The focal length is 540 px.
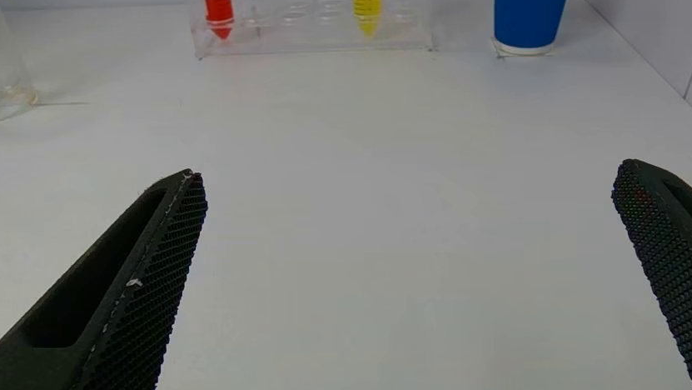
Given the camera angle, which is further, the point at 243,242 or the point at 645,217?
the point at 243,242

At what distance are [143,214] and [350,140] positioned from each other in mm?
312

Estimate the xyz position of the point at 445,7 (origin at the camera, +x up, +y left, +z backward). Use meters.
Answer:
(0.221, -0.118, -0.637)

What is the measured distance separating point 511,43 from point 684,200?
44.6 centimetres

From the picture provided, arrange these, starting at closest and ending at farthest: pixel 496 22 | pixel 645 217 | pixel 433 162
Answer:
pixel 645 217 → pixel 433 162 → pixel 496 22

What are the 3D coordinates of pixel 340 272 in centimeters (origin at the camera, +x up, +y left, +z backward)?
(-4.3, 0.3, -30.1)

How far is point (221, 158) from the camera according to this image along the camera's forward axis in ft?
1.32

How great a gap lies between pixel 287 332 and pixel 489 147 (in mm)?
209

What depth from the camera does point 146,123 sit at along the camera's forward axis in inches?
17.83

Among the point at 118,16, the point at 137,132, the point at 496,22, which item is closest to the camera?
the point at 137,132

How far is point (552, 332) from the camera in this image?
25.9 cm

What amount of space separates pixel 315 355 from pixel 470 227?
4.96 inches

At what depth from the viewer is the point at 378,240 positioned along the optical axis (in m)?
0.32

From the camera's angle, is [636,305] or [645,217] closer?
[645,217]

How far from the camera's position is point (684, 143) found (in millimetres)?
385

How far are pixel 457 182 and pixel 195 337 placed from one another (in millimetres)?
192

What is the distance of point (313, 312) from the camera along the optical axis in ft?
0.92

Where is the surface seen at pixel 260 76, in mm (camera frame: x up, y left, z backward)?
(111, 80, -512)

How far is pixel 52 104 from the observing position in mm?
491

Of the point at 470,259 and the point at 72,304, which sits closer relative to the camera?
the point at 72,304

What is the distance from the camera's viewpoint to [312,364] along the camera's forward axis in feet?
0.83

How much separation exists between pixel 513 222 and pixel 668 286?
23.1 centimetres

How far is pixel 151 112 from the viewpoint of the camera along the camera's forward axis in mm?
469
